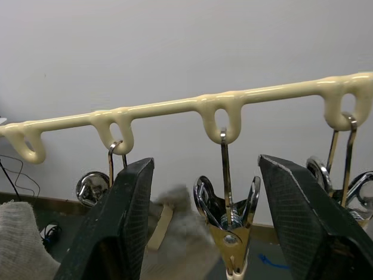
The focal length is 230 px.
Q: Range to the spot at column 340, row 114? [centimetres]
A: 11.3 centimetres
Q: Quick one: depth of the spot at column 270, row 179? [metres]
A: 0.096 metres
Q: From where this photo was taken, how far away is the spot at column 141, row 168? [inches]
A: 3.4 inches
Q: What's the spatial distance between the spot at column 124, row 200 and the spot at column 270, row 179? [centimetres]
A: 6.0 centimetres
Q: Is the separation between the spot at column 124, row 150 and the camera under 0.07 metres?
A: No
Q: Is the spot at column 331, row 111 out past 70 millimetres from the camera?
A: Yes
